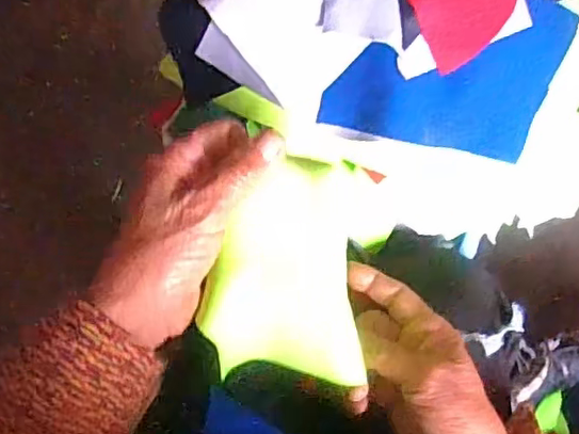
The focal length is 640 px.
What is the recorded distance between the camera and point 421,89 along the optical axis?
43.1 centimetres

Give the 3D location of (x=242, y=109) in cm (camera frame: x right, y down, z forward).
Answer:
(-3.2, -7.4, 46.2)

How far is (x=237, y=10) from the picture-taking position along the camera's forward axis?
0.44 metres

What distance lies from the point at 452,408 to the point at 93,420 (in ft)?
0.64

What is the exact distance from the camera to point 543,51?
43.1 centimetres

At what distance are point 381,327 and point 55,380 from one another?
0.682ft

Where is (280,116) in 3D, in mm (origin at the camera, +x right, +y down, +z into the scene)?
(-5, -66, 446)

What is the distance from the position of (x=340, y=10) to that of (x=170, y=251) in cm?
21.7

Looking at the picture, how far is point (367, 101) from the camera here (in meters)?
0.43

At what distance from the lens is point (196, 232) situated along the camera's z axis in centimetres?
29.7

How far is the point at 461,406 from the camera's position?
355mm

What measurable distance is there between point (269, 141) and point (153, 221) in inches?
2.78

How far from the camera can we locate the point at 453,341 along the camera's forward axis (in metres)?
0.38

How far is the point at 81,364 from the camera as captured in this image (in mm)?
284

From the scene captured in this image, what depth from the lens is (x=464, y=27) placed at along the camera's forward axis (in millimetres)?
421

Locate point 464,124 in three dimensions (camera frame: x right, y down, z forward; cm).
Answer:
(12.0, -6.2, 44.3)
